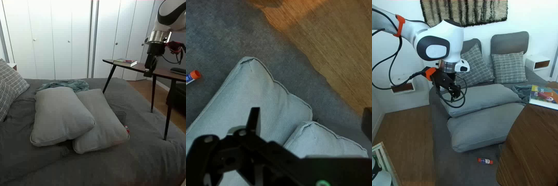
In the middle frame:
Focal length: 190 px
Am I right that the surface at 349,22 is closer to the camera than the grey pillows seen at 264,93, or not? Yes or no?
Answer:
no
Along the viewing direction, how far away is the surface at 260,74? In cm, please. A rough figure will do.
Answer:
55 cm
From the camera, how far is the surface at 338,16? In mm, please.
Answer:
1285 mm
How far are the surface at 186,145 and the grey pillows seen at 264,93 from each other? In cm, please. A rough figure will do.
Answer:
28 cm
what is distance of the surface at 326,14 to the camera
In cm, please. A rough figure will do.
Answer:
125 cm
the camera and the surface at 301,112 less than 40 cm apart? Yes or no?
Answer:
no
